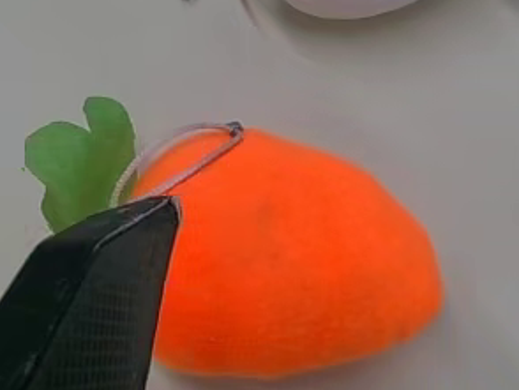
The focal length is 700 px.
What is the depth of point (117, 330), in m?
0.08
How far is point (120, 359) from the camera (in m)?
0.08
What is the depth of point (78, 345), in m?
0.07
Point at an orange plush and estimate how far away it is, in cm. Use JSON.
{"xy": [302, 270], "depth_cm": 16.5}
